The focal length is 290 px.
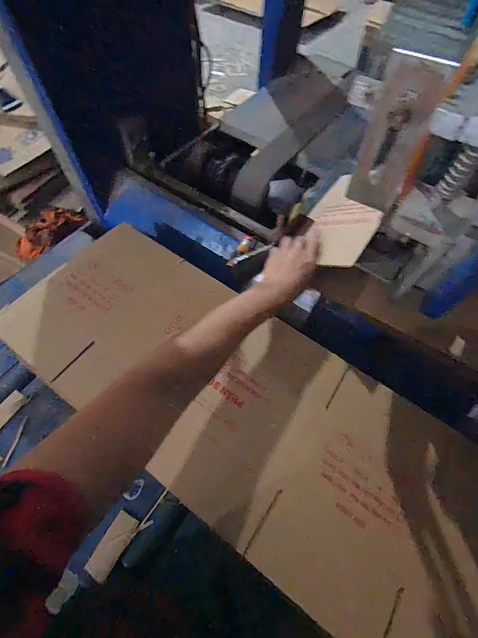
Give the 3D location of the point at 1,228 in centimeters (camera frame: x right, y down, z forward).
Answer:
(-111.2, -42.3, 136.5)

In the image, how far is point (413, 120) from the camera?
9.95 inches

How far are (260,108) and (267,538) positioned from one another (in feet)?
2.995

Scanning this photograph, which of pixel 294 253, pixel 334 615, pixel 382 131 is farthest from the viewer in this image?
pixel 294 253

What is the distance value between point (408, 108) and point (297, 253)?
213mm

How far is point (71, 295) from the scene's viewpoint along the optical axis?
1.542 ft

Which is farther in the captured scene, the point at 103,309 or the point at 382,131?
the point at 103,309

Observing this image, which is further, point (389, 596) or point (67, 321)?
point (67, 321)

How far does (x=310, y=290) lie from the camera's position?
0.505 metres

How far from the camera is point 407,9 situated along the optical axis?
465 mm

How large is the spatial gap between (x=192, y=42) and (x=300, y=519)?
863 millimetres

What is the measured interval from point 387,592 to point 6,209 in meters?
1.590

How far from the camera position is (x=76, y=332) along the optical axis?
447 mm

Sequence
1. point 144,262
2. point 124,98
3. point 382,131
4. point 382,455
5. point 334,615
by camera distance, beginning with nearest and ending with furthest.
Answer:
point 382,131, point 334,615, point 382,455, point 144,262, point 124,98

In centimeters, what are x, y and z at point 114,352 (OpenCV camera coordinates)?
(-20.0, 5.3, 46.9)

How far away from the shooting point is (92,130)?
53.9 centimetres

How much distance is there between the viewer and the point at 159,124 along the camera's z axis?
2.055 feet

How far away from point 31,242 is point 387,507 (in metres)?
1.367

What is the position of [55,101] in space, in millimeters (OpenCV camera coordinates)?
(-296, -352, 471)

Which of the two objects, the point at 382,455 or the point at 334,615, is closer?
the point at 334,615

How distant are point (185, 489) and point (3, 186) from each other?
1.369m

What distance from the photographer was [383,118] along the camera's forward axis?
25.9 centimetres

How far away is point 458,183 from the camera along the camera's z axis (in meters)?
0.295
